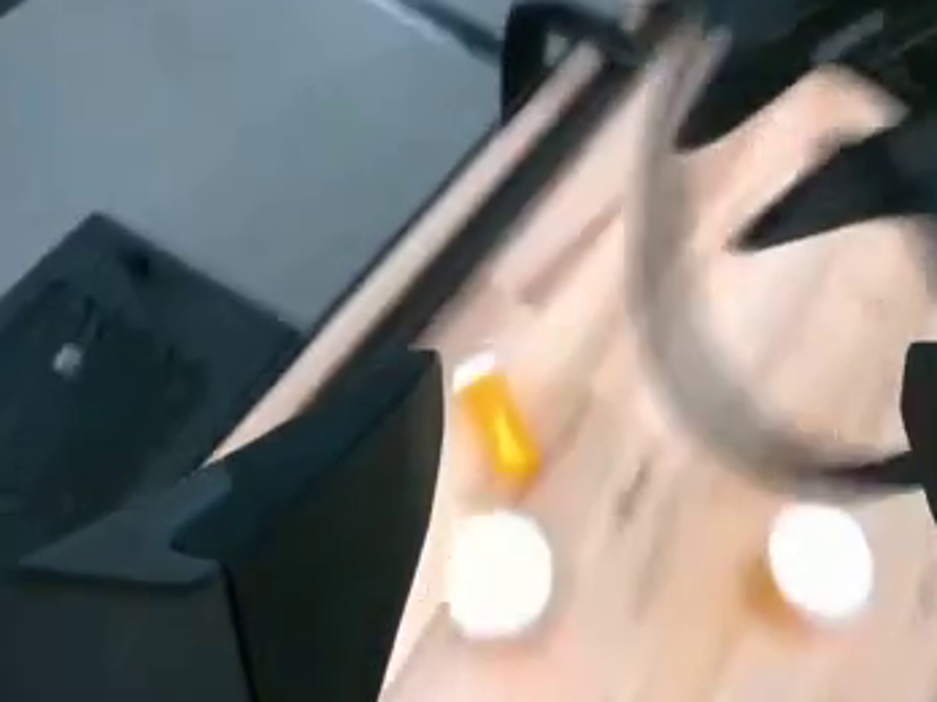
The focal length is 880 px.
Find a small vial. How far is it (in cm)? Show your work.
Location: (482, 384)
Edge pixels: (467, 359), (529, 482)
Apparent size = √((529 - 467)² + (482 - 359)²) = 138 px
Real size ≈ 7.7 cm
Distance from the camera = focal length × real size / apparent size = 880 × 7.7 / 138 = 49.1 cm
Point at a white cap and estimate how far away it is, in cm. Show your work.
Location: (500, 549)
Edge pixels: (499, 511), (499, 638)
Apparent size = 638 - 511 = 127 px
Real size ≈ 5.0 cm
Distance from the camera = focal length × real size / apparent size = 880 × 5.0 / 127 = 34.6 cm
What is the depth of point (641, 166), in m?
0.58
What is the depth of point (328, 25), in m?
1.75
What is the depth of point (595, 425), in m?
0.48
